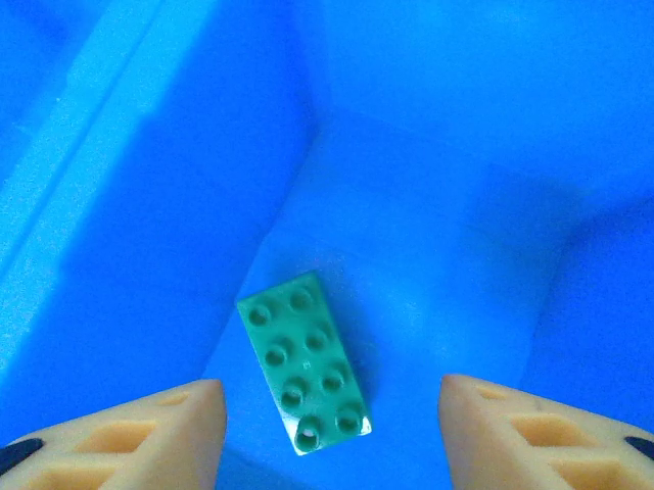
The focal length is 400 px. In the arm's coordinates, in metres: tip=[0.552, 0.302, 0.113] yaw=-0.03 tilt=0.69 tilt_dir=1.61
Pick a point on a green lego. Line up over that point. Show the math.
Green lego: pixel (305, 362)
Spot straight below the gripper: (342, 376)
Offset right in the picture ~ -0.014 m
Offset up in the picture ~ 0.006 m
Picture right, in the arm's axes = (cos(yaw), sin(yaw)) = (cos(-0.03), sin(-0.03)) = (1.000, -0.030)
Picture up, in the arm's axes = (-sin(yaw), cos(yaw)) = (0.030, 1.000)
Move = offset right * picture right + offset up * picture up = -0.014 * (1.000, -0.030) + 0.006 * (0.030, 1.000) = (-0.014, 0.006) m
New position = tip + move = (0.552, 0.302) + (-0.014, 0.006) = (0.538, 0.308) m
Length of the move = sqrt((-0.014)**2 + 0.006**2) = 0.015 m
Lined up before the move (within 0.02 m)? 0.015 < 0.02, so yes
